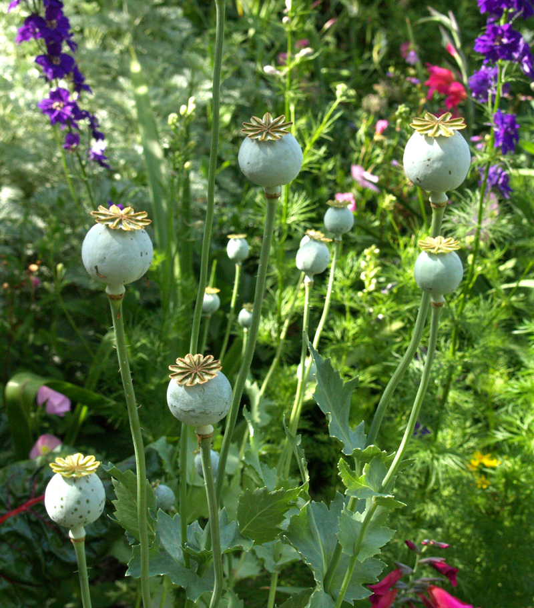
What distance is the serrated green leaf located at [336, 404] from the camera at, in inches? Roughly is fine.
Its depth is about 26in.

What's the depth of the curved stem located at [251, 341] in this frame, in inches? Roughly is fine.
The depth is 23in.

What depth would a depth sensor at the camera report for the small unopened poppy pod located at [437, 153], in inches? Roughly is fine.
Estimated at 22in.

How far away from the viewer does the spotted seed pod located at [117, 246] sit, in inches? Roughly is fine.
Depth: 21in.

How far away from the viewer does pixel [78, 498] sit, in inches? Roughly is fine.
Estimated at 23in.

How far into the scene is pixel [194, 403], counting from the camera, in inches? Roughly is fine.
Pixel [194, 403] sits about 21in away.

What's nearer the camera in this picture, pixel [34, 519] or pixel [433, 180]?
Pixel [433, 180] is closer.

